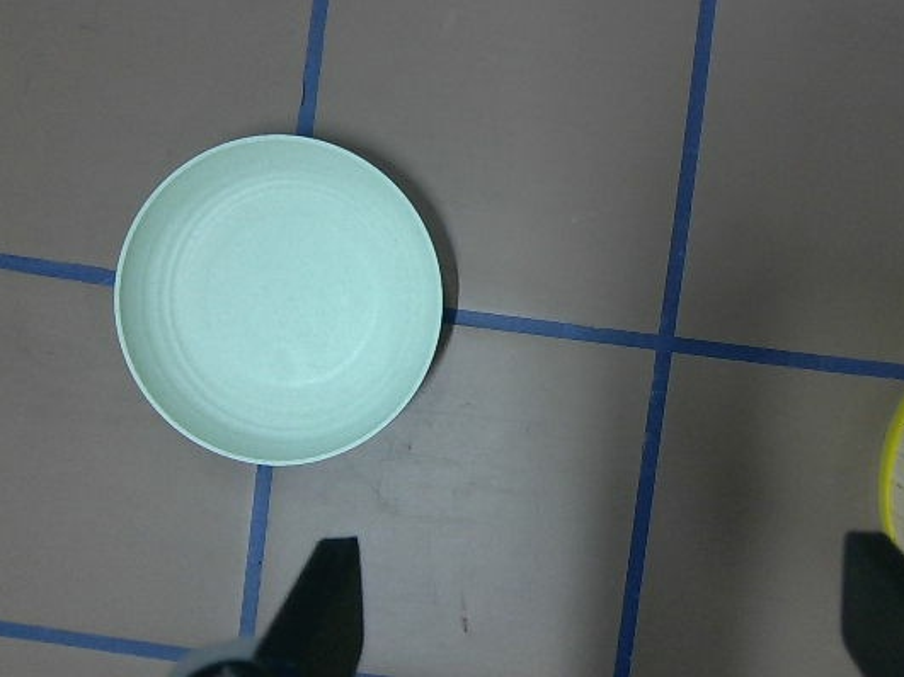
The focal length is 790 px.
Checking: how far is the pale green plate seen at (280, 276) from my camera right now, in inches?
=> 19.7 in.
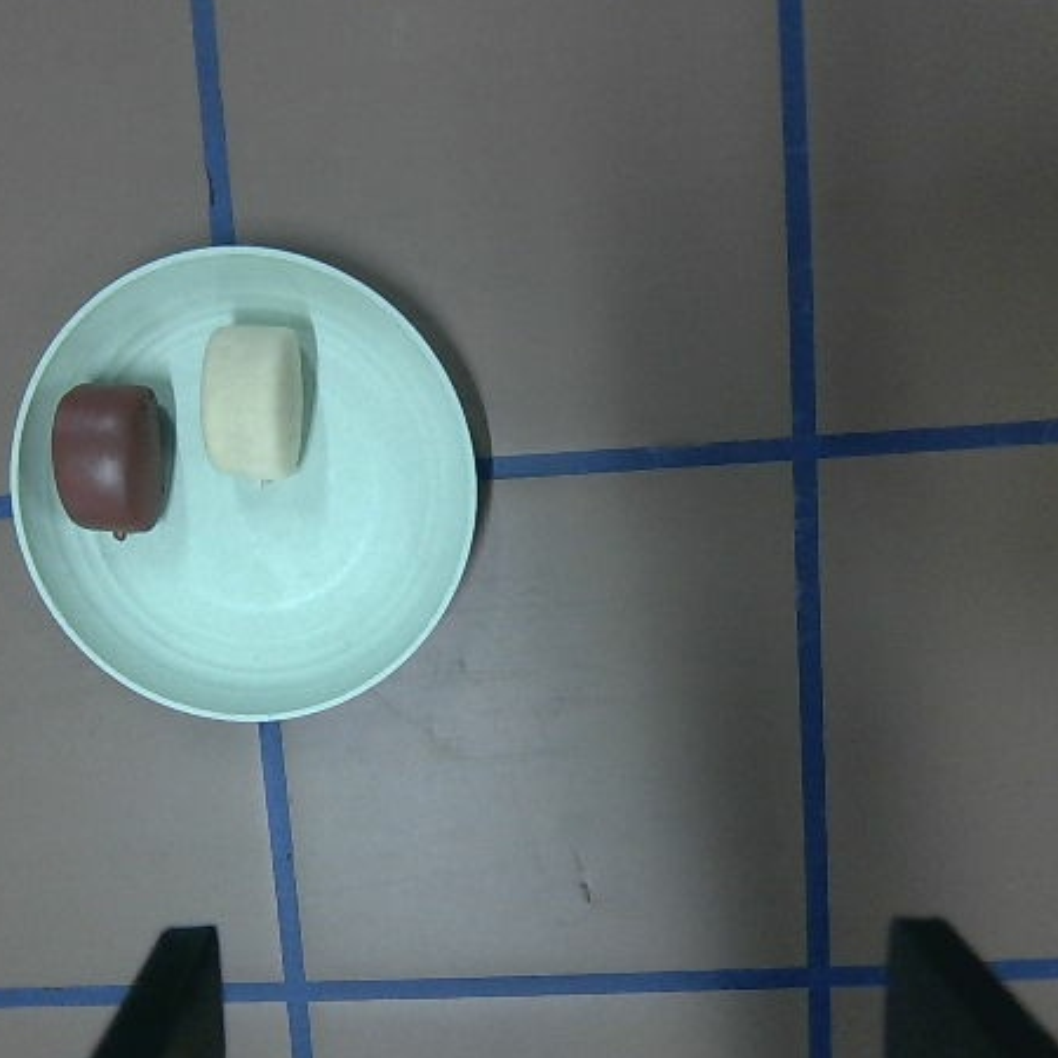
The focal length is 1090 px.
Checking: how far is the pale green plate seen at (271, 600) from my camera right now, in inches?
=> 19.2 in.
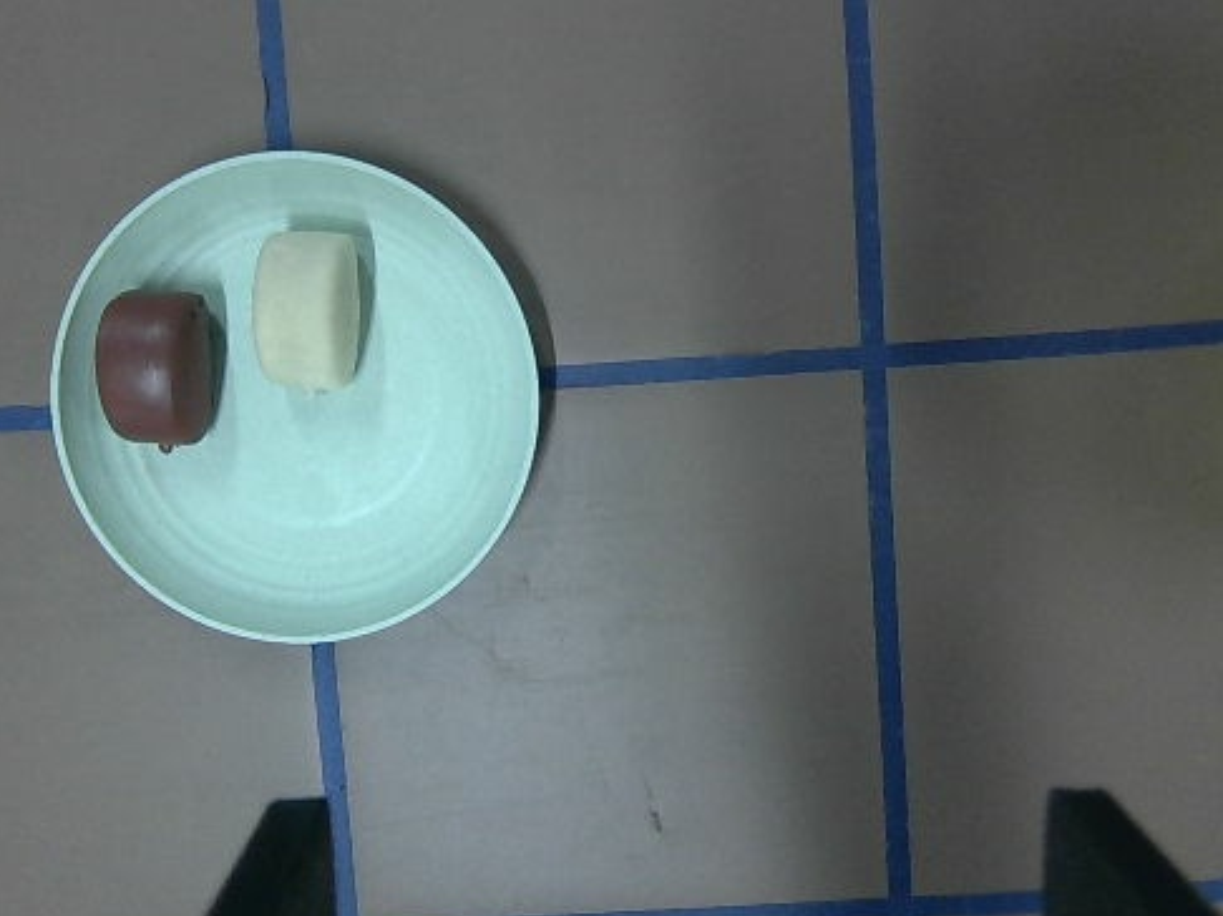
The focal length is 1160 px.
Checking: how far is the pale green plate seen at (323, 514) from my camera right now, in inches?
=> 19.6 in.
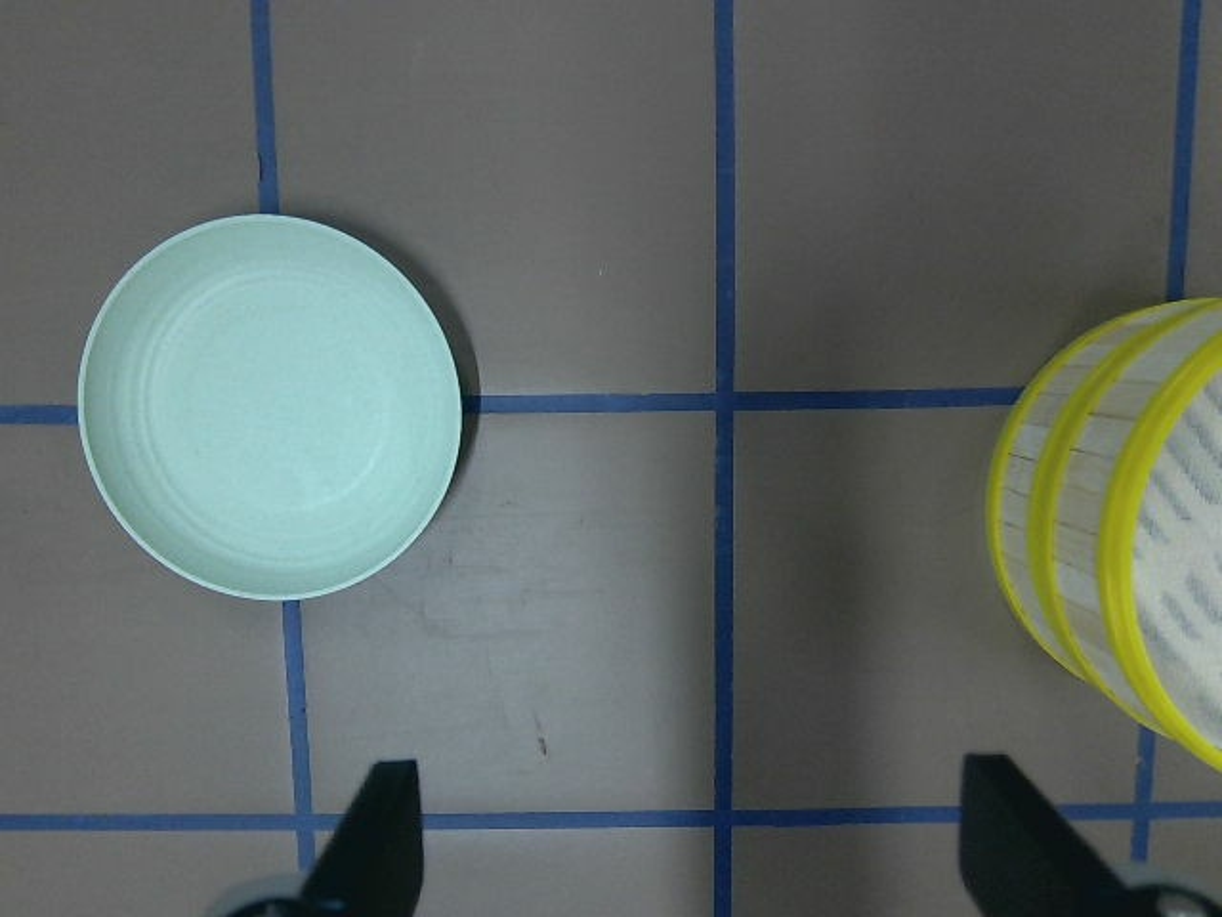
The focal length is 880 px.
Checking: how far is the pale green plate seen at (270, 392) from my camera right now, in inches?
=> 18.9 in.
